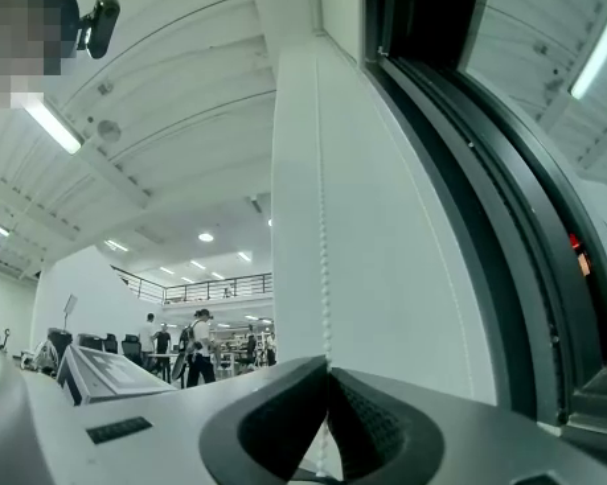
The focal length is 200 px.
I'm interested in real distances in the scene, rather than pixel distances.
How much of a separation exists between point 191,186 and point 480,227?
7.019 ft

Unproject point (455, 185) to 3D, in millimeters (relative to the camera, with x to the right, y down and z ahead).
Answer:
(203, -84, 225)

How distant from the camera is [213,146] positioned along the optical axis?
1520 millimetres

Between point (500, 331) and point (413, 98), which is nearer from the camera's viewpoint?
point (500, 331)

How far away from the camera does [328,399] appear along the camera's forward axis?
0.086 meters

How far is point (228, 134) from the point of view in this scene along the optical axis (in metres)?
1.448

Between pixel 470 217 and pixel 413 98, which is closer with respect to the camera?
pixel 470 217

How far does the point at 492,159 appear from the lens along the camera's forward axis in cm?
18.5

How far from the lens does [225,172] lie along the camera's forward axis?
1.781 meters

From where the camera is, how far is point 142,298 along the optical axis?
126.83 inches

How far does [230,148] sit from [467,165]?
1708 millimetres

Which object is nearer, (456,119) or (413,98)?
(456,119)

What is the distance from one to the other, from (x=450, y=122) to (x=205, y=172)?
193.3 cm

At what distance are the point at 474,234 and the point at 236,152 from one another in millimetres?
1767

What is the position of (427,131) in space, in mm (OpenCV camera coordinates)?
(200, -192, 279)

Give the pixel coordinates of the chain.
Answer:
[322, 235]

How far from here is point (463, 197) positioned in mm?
214

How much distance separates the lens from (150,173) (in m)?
1.658
